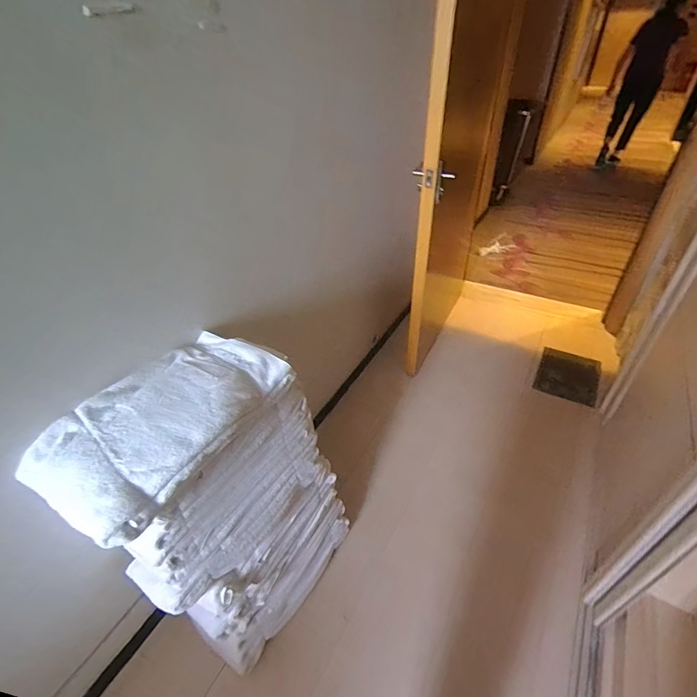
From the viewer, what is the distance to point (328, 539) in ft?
4.293

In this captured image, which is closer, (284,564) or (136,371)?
(136,371)

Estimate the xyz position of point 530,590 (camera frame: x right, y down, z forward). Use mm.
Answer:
(586, 783, 1256)

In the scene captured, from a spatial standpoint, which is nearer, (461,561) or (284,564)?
(284,564)

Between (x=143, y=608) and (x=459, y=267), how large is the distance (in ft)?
7.274

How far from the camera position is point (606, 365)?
84.81 inches

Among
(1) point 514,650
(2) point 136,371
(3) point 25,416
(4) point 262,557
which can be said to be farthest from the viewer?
(1) point 514,650

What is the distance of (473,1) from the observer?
1.537 meters

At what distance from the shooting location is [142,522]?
2.274 feet

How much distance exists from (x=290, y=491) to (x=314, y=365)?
707 millimetres

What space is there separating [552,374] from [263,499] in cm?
151.5

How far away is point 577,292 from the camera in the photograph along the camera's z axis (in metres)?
2.542

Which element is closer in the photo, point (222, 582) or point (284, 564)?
point (222, 582)

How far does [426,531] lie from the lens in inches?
54.84

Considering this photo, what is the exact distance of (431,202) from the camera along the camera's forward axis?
4.905ft

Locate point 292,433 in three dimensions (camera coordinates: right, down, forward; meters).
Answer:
(-0.154, 0.233, 1.067)

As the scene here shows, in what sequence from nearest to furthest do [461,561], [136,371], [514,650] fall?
[136,371] < [514,650] < [461,561]

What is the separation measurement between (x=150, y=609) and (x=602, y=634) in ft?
4.538

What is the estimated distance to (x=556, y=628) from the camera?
1.178 metres

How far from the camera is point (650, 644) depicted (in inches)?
42.18

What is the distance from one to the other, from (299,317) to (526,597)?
1.234 meters

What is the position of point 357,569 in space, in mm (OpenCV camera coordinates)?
(30, 752, 1319)

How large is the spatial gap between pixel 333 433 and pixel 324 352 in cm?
36.6
